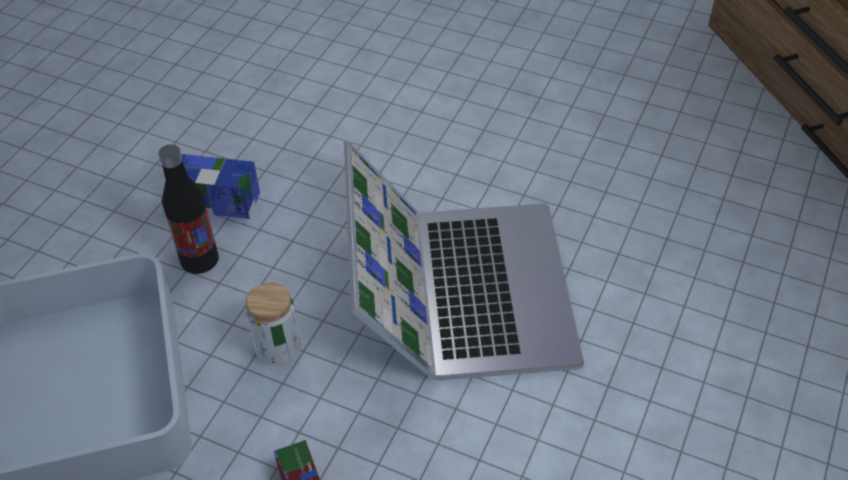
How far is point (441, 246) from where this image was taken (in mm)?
1591

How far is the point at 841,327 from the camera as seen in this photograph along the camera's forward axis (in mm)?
1489

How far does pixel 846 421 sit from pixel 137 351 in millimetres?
994

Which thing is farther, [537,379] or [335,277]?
[335,277]

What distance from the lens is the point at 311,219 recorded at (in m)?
1.651

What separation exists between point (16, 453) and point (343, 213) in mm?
602

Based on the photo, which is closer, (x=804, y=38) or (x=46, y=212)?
(x=804, y=38)

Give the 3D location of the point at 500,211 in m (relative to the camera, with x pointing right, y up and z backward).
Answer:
(0.122, 0.046, -1.638)

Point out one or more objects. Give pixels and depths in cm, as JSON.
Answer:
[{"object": "box", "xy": [225, 184], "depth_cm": 160.7}, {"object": "laptop", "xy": [458, 282], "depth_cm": 154.3}]

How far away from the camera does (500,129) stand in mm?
1784

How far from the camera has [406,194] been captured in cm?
168.4

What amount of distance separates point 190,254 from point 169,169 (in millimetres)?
165

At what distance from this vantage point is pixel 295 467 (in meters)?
1.311

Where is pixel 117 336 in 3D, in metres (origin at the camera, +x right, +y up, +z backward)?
(-0.449, -0.141, -1.500)

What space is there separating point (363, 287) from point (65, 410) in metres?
0.456

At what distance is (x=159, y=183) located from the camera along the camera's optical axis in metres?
1.713

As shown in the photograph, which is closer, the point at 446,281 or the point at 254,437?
the point at 254,437

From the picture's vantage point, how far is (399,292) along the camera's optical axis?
1.442m
